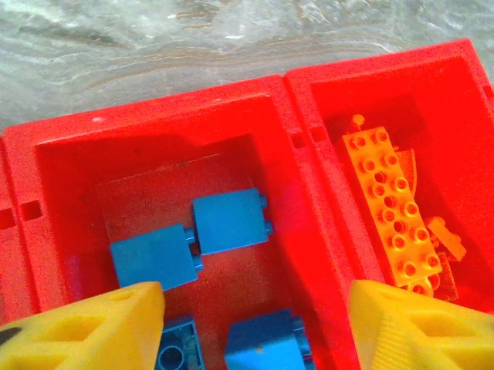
To crop away whatever lies beyond the orange lego at (x=404, y=234), on the side opposite the blue lego at (x=230, y=223), which edge of the image would you trim, right or left?

right

Suppose a half-photo thumbnail must exclude the orange lego at (x=404, y=234). Which half, left or right, should it show?

left

